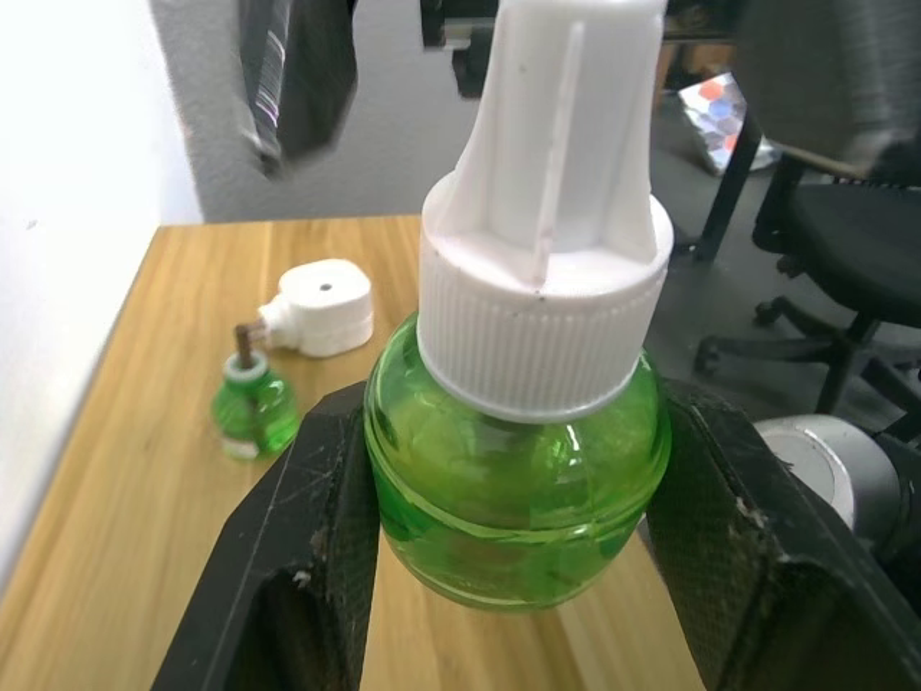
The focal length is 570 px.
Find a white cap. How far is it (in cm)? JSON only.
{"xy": [549, 238], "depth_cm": 5.5}
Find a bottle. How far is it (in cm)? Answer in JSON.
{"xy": [520, 432], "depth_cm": 6.4}
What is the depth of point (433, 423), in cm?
6.6
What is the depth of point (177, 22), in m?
0.552
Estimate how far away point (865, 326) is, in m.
1.133
